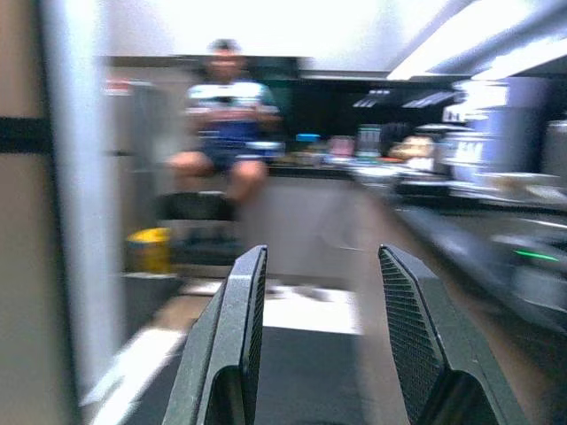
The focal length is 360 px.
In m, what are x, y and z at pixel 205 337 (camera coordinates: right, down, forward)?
(-0.016, 0.027, 0.073)

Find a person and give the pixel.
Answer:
(221,133)

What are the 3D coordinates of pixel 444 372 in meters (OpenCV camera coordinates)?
(0.031, 0.032, 0.069)

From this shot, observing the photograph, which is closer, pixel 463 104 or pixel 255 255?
pixel 255 255

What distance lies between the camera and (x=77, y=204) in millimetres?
1026

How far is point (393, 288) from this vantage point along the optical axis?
0.330ft

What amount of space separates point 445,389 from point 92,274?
1215 mm

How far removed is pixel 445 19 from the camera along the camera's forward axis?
1179 mm

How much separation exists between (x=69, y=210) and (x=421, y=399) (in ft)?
3.649

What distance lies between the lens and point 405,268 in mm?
95

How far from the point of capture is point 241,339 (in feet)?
0.232

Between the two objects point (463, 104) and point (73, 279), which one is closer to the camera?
point (73, 279)

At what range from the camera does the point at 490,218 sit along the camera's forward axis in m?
0.893

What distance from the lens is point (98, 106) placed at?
1089 mm

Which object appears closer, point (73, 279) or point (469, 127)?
point (73, 279)

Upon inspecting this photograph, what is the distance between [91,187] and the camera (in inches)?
42.47

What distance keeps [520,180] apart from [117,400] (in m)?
1.443

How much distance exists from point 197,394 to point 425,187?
3.381 ft
